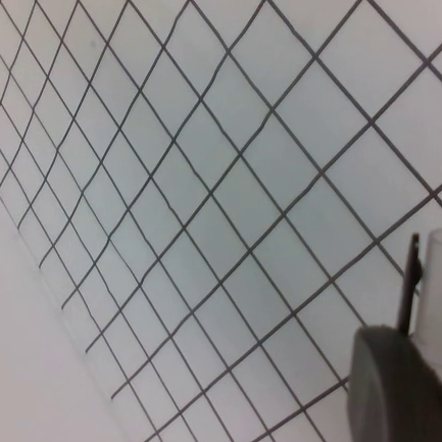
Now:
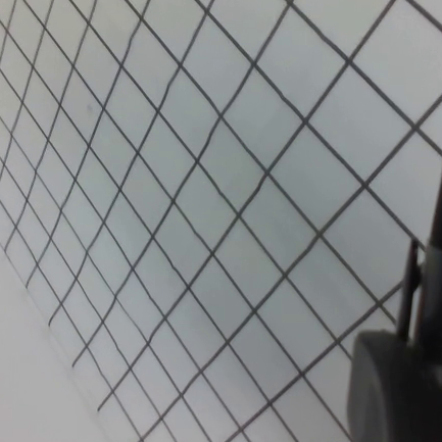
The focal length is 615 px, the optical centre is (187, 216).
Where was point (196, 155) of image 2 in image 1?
[200, 93]
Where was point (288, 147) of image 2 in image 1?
[295, 83]
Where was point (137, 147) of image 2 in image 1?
[139, 85]
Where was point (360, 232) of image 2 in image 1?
[364, 169]
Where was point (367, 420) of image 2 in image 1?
on the gripper
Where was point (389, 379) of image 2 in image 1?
on the gripper
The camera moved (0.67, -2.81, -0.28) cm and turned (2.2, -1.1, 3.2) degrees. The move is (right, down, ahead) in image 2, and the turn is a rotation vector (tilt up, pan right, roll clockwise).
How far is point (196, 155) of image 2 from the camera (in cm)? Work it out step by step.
Same point in image 1: (200, 93)
Lens distortion: small
Without the rotation = (200, 93) rotated by (-2.2, 1.1, -3.2) degrees = (205, 116)
Disparity in y = 116 - 155 = -39 px
Pixels from centre = 116 - 216 = -100 px
Depth = (focal length · move down - pixels from centre · move ahead) / disparity = (615 · (-2.81) - (-100) · (-0.28)) / (-39) = (-1728.15 - 28) / (-39) = -1756.15 / (-39) = 45.0 cm
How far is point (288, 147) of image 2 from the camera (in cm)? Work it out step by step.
Same point in image 1: (295, 83)
Lens distortion: small
Without the rotation = (295, 83) rotated by (-2.2, 1.1, -3.2) degrees = (299, 101)
Disparity in y = 101 - 147 = -46 px
Pixels from centre = 101 - 216 = -115 px
Depth = (focal length · move down - pixels from centre · move ahead) / disparity = (615 · (-2.81) - (-115) · (-0.28)) / (-46) = (-1728.15 - 32.2) / (-46) = -1760.35 / (-46) = 38.3 cm
